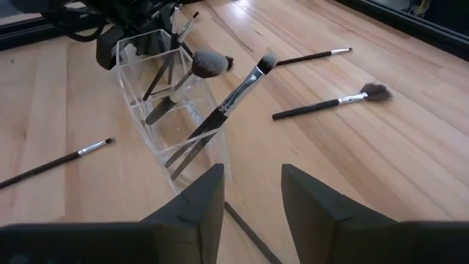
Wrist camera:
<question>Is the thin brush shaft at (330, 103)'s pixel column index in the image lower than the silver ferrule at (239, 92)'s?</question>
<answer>no</answer>
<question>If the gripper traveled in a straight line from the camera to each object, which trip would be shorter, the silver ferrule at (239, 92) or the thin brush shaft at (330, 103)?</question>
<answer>the silver ferrule</answer>
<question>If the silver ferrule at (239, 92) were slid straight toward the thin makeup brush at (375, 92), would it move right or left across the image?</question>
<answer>right</answer>
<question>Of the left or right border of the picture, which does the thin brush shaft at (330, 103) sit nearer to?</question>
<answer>right</answer>
